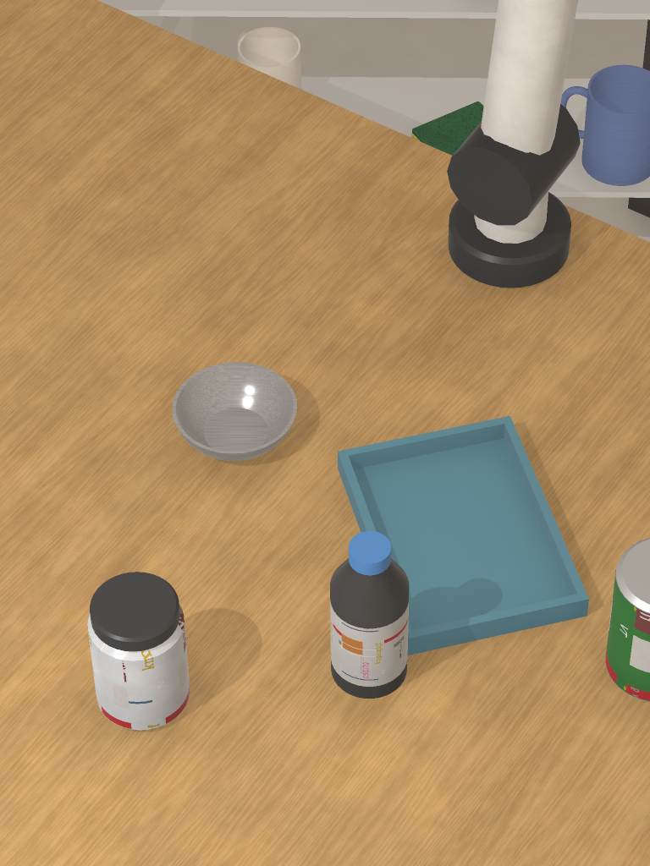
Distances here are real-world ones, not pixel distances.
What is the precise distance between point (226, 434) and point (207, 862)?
40.2 centimetres

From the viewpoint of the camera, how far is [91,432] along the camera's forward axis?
2088 millimetres

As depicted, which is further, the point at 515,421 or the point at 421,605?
the point at 515,421

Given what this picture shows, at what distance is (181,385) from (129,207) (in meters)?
0.25

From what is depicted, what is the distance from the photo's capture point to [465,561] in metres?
1.99

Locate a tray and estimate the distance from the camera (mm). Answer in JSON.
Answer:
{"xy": [465, 532], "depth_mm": 2010}

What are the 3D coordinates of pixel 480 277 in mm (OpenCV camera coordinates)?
(132, -132, 2191)

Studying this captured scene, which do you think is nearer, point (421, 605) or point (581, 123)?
point (421, 605)

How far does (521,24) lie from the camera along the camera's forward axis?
6.579 ft

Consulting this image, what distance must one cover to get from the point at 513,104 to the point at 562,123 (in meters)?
0.08

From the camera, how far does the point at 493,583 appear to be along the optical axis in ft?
6.48

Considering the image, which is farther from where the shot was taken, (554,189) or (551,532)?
(554,189)

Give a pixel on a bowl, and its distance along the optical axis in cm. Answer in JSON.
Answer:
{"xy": [234, 410], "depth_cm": 209.8}

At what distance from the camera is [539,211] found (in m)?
2.17

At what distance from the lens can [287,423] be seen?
206.5cm

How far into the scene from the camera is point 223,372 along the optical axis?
2095 millimetres

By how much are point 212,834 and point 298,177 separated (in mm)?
692

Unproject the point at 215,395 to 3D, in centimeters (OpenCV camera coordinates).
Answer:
(-8.9, -3.1, 209.8)

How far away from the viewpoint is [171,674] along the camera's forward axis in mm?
1850
